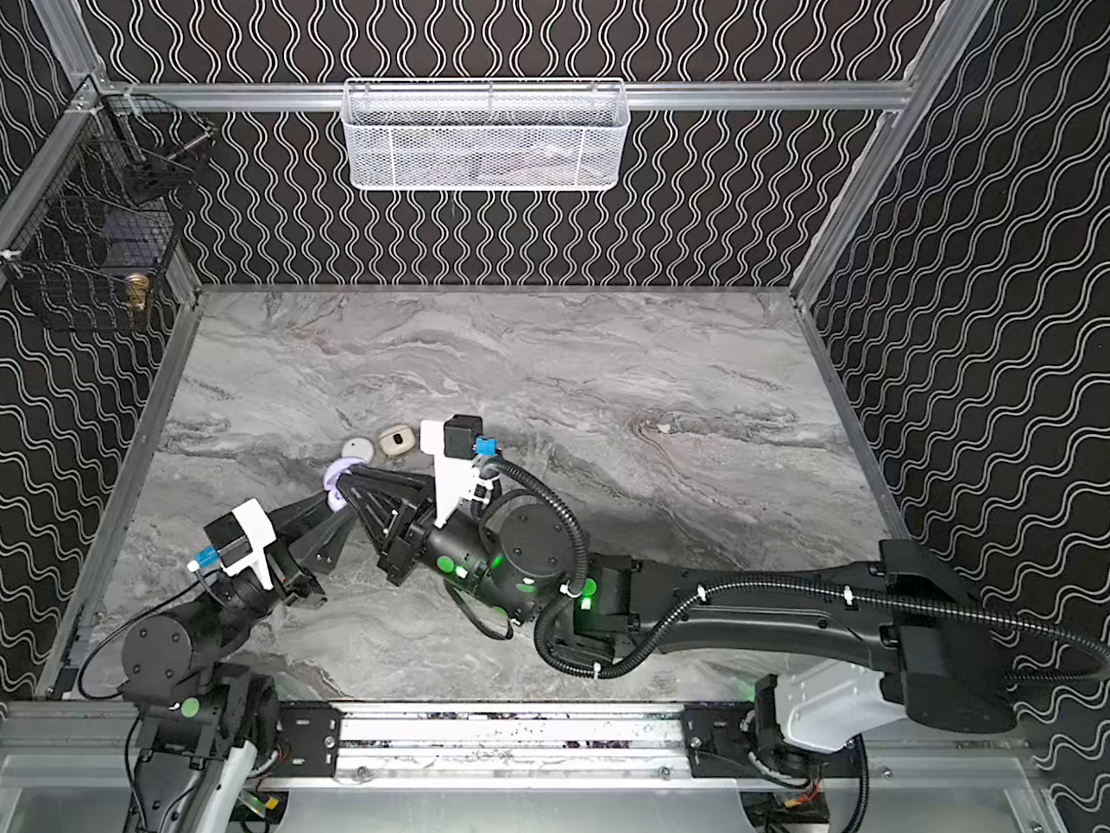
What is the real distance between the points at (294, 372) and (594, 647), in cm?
74.1
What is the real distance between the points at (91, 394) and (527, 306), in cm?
73.8
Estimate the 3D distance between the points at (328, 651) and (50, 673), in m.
0.376
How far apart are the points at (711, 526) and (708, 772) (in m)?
0.315
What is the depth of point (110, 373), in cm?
101.4
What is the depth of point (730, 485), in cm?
98.2
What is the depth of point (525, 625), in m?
0.533
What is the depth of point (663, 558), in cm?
90.0
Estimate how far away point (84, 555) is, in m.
0.943
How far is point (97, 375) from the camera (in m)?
0.972
